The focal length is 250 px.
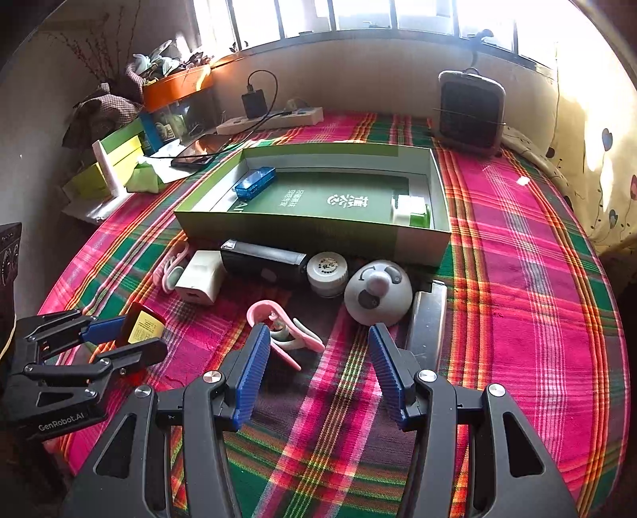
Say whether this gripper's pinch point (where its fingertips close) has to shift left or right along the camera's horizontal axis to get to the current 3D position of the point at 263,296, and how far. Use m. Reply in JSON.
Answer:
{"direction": "left", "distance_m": 0.039}

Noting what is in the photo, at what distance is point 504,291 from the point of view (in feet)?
0.471

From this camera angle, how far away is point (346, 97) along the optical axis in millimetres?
477

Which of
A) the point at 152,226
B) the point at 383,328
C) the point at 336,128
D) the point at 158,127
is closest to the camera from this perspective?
the point at 383,328

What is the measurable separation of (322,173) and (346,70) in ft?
1.229

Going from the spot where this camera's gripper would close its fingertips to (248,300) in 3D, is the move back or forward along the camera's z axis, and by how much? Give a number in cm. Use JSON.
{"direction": "forward", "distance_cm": 4.1}

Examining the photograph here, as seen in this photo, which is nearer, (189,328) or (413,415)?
(413,415)

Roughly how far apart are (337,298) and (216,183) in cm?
20.1

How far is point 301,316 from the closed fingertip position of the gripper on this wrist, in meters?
0.031

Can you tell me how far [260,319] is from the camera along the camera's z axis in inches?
5.86

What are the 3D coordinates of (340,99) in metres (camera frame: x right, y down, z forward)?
(0.057, -0.402, 0.485)

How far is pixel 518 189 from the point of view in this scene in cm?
23.2

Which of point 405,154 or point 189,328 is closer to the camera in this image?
point 189,328

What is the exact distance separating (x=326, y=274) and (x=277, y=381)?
2.83 inches

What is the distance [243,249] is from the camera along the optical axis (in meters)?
0.168

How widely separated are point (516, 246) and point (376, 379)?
0.578 feet

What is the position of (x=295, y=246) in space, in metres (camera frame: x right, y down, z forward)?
(-0.017, -0.017, 0.192)

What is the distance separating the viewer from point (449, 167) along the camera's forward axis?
0.272m

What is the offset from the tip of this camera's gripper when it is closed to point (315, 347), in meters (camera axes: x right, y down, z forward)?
(-0.002, 0.008, 0.001)

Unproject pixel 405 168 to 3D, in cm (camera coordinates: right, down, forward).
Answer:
(10.3, -11.4, 25.4)

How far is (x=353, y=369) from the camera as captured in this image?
0.424 ft

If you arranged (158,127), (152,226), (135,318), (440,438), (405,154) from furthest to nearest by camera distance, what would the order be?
(158,127) > (152,226) > (405,154) > (135,318) > (440,438)

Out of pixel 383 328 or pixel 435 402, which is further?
pixel 383 328

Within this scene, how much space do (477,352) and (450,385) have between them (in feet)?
0.247

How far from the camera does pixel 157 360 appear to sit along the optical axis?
133 millimetres

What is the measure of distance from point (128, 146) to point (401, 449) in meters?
0.733

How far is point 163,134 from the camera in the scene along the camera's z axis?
1.744 feet
